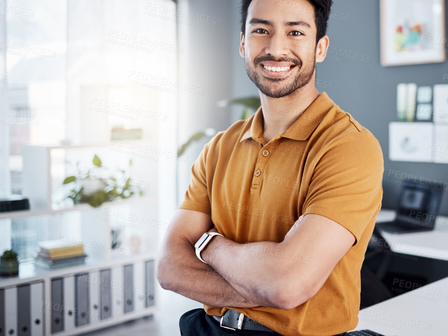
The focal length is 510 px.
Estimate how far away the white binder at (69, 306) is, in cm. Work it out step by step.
Edge pixels: (68, 276), (69, 329)
Actual size ≈ 34.8 cm
Size in pixels = √((69 − 68)² + (329 − 276)²) = 53 px
Distance = focal length × actual size / size in pixels = 510 × 34.8 / 53 = 334.9 cm
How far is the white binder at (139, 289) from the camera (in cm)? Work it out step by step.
Edge pixels: (138, 260), (139, 311)
Actual size ≈ 37.4 cm
Size in pixels = √((139 − 138)² + (311 − 260)²) = 51 px
Distance = focal length × actual size / size in pixels = 510 × 37.4 / 51 = 374.0 cm
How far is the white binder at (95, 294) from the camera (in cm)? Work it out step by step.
Edge pixels: (94, 271), (94, 322)
Actual size ≈ 34.4 cm
Size in pixels = 322 − 271 = 51 px
Distance = focal length × actual size / size in pixels = 510 × 34.4 / 51 = 344.0 cm
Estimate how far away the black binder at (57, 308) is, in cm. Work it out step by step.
Edge pixels: (57, 277), (57, 332)
Actual size ≈ 34.9 cm
Size in pixels = 332 − 277 = 55 px
Distance = focal length × actual size / size in pixels = 510 × 34.9 / 55 = 323.6 cm
